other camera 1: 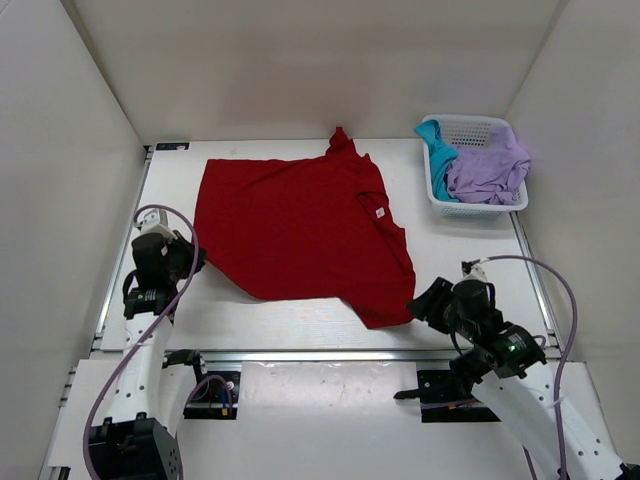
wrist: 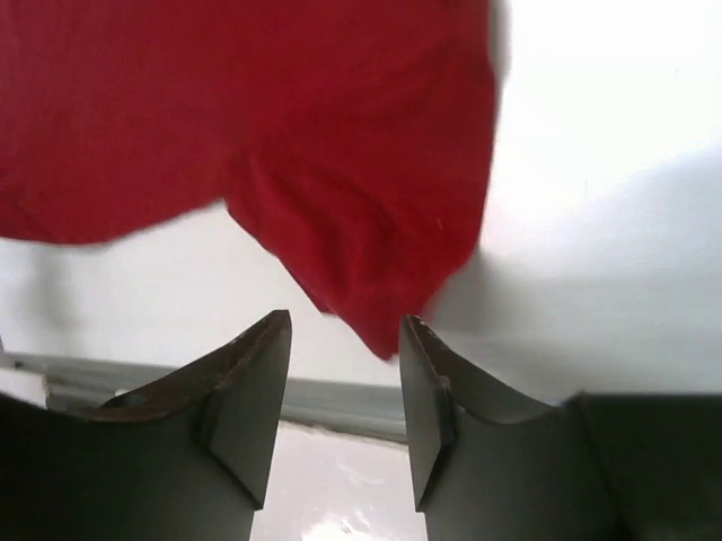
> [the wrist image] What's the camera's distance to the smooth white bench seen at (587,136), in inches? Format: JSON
{"answer_in": 7.0}
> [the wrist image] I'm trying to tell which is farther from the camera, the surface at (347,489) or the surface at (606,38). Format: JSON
{"answer": "surface at (347,489)"}
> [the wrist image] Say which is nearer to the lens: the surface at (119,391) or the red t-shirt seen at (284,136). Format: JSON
{"answer": "red t-shirt seen at (284,136)"}
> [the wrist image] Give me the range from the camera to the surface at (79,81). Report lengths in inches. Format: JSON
{"answer_in": 15.1}
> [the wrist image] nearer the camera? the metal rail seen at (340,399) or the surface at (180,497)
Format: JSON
{"answer": "surface at (180,497)"}
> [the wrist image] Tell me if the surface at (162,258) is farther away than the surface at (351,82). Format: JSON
{"answer": true}
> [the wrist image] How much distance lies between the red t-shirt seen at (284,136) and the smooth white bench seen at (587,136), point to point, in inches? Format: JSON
{"answer_in": 6.6}
